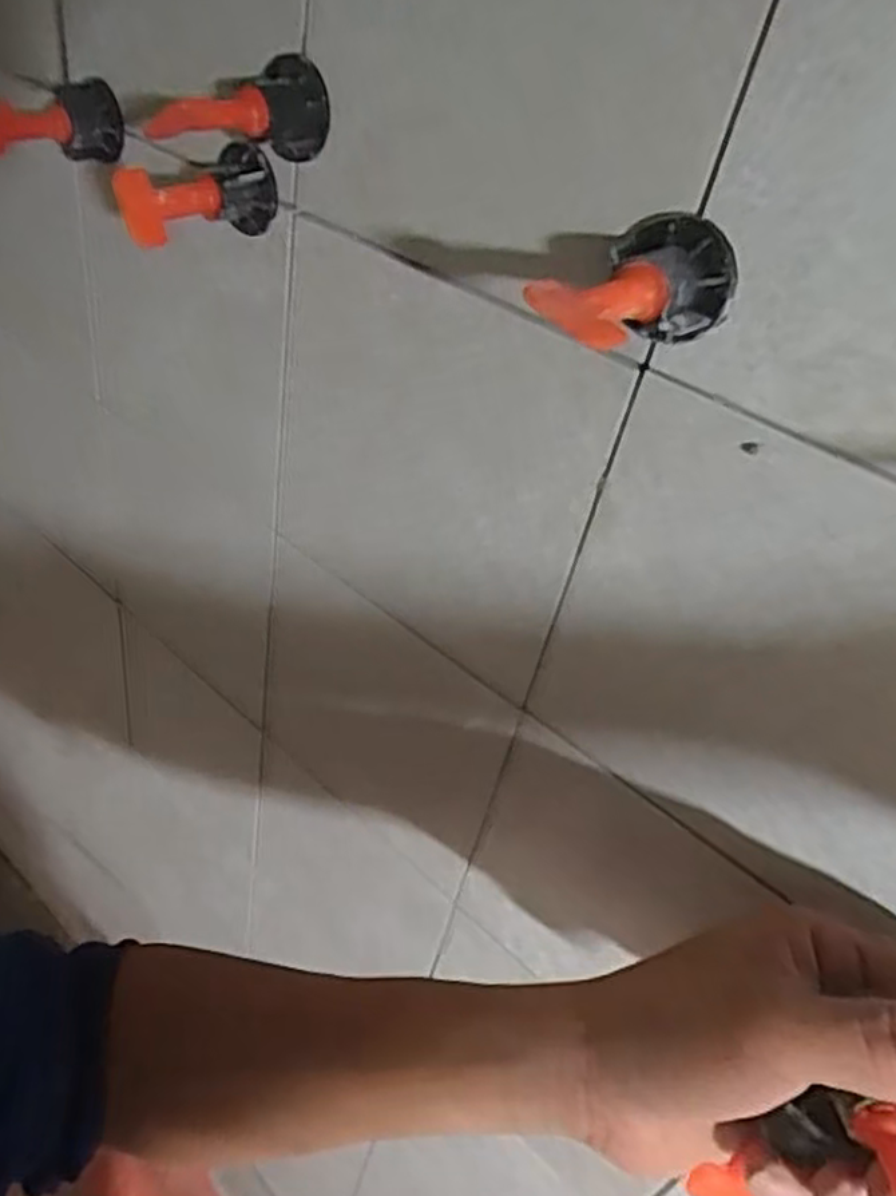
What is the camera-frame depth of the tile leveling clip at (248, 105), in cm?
28.1
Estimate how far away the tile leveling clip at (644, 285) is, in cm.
21.4
